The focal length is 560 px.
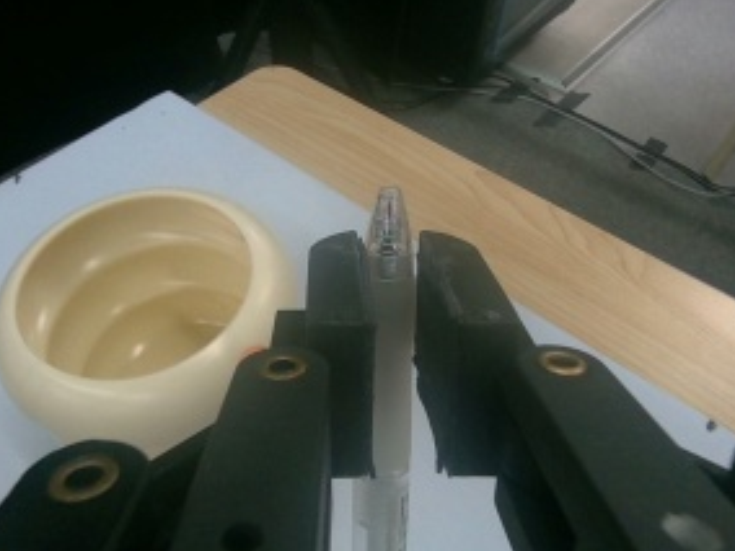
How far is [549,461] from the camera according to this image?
63 millimetres

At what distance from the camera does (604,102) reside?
1.587 m

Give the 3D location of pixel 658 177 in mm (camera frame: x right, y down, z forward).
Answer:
(714, -241, 1405)

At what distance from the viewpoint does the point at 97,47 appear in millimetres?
1160

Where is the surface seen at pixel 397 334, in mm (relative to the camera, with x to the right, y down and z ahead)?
(5, 10, 97)

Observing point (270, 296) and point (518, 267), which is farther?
point (518, 267)

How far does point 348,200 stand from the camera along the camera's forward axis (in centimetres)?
34.9

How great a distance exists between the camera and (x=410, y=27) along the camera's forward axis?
1.470 metres

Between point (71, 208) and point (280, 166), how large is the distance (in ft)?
0.434

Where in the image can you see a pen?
[392, 363]

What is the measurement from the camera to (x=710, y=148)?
148.2 centimetres

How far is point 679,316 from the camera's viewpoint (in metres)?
0.329

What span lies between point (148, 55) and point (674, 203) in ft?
4.144

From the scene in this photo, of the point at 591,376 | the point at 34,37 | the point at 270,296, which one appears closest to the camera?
the point at 591,376

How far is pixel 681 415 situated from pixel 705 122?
1.568 m

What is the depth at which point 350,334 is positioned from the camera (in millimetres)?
80

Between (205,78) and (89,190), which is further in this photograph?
(205,78)

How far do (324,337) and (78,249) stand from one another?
0.552ft
